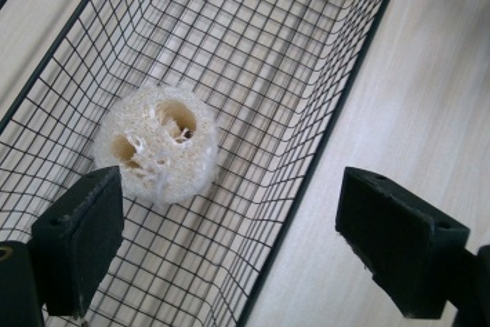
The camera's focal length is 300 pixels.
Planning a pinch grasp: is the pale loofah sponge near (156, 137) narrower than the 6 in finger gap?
yes
